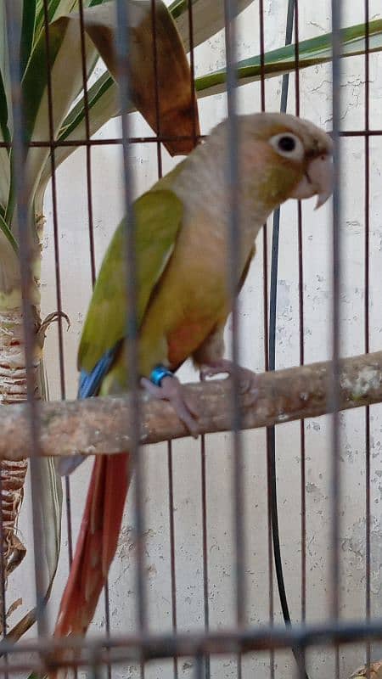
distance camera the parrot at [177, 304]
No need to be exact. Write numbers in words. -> four hundred twenty-nine millimetres
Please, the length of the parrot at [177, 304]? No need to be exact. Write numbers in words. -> two hundred thirty-five millimetres
